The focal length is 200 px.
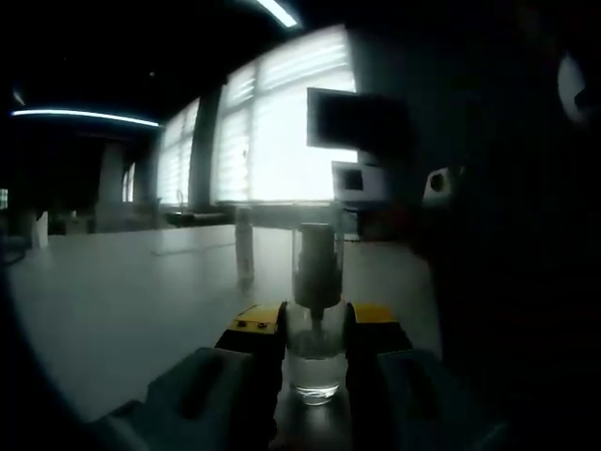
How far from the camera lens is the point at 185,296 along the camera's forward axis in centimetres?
22.0

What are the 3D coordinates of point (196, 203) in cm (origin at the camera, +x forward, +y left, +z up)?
(240.1, 148.5, 18.0)

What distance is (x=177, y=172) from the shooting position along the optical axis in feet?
9.217

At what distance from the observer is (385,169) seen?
1.137m

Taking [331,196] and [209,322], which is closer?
[209,322]

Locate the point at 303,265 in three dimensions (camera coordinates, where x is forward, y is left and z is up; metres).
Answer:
(0.085, 0.001, -0.021)

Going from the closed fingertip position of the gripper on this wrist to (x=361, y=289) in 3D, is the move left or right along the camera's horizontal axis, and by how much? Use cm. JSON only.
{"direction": "right", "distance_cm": 8.2}

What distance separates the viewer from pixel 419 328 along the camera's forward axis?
15.2 cm

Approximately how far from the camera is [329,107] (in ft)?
3.152

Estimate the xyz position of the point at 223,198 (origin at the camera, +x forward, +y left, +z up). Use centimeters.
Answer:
(212.1, 93.8, 20.4)

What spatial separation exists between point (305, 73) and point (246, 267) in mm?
1901

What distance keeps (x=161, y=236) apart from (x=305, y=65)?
1.881 meters

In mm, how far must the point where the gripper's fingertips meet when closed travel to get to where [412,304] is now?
167

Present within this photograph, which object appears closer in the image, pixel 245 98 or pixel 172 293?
pixel 172 293

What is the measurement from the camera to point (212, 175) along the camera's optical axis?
2198 millimetres

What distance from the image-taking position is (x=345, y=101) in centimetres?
96.6

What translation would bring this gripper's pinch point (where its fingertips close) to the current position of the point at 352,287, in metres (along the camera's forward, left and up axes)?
(0.156, -0.071, -0.056)

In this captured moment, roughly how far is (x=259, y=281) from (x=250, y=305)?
8.8 centimetres

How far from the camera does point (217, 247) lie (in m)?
0.564

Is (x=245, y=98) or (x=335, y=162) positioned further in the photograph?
(x=245, y=98)

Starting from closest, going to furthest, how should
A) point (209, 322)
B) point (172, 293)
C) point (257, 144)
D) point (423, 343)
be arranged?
point (423, 343) → point (209, 322) → point (172, 293) → point (257, 144)

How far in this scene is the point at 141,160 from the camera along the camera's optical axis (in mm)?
3593

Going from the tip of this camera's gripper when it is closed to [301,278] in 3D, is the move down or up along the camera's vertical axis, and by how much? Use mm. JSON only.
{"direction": "up", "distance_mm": 23}

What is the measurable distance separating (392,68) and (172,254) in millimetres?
1670

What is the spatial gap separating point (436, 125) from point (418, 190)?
43.8cm

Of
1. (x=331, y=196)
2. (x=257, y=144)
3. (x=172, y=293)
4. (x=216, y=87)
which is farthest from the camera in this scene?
(x=216, y=87)

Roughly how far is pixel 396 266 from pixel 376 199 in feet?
2.518
